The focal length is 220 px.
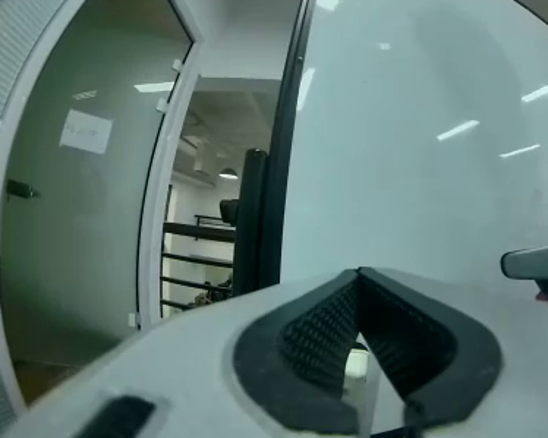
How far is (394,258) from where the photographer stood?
197 mm

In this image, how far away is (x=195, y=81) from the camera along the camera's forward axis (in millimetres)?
1599

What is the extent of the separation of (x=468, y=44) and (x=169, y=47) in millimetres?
1800

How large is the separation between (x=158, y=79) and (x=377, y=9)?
1619mm

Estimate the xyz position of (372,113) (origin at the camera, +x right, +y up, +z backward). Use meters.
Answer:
(0.100, 0.110, -0.198)

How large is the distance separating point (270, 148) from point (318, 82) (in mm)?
91

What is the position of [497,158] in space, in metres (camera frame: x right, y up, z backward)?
(0.285, 0.065, -0.184)

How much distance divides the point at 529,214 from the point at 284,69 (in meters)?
0.385

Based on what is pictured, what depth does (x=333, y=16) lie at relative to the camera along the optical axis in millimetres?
200

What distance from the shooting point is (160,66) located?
1310 millimetres

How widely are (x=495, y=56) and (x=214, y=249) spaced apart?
298.7 centimetres

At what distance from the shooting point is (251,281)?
197 millimetres

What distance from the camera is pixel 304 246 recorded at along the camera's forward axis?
0.668 feet

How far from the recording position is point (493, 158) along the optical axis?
7.27 inches

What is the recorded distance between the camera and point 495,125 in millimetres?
183

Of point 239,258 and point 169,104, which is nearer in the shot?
point 239,258

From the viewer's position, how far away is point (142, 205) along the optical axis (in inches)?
58.69

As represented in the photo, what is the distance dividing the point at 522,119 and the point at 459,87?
0.144 m

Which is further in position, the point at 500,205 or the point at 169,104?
the point at 169,104

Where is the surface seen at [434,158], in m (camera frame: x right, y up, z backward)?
(0.173, 0.061, -0.193)
